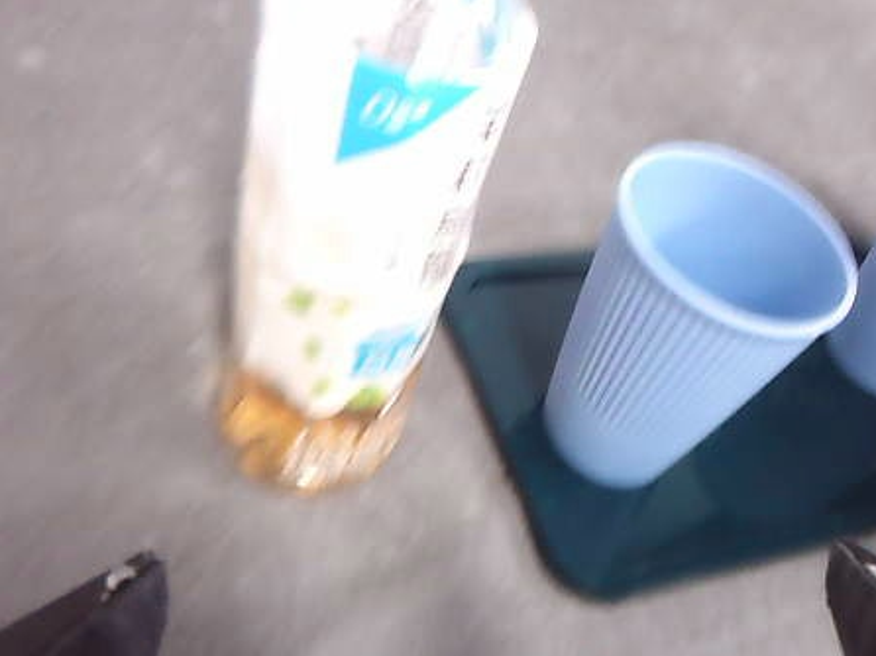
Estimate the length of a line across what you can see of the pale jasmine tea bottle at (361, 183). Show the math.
True span ≈ 6.0 cm
Opposite edges: (242, 169), (478, 198)
Span in pixels = √((478 - 242)² + (198 - 169)²) = 238 px
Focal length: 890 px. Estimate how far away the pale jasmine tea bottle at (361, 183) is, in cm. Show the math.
Depth = focal length · true span / span in pixels = 890 · 6.0 / 238 = 22.4 cm
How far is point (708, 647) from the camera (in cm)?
31.8
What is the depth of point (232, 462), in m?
0.309
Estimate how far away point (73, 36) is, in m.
0.426
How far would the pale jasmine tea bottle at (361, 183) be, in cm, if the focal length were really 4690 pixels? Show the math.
Depth = focal length · true span / span in pixels = 4690 · 6.0 / 238 = 118.2 cm
